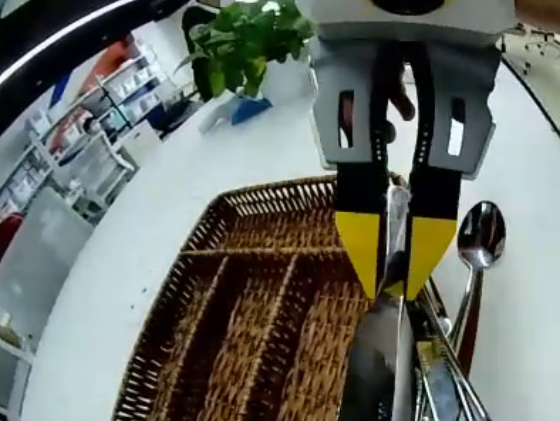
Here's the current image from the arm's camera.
farther from camera (pixel (276, 275) vs pixel (461, 121)) = pixel (276, 275)
farther from camera (pixel (189, 168) vs pixel (132, 404)) = pixel (189, 168)
farther from camera (pixel (540, 297) vs pixel (249, 211)) = pixel (249, 211)
spatial distance pixel (461, 121) to pixel (540, 297) (inches) = 6.8
pixel (445, 164) distance from viewpoint (inches) = 4.6
pixel (276, 275) to pixel (249, 211) straight line (inches) = 4.0
pixel (132, 404)–pixel (189, 168) distance (inches) = 14.2
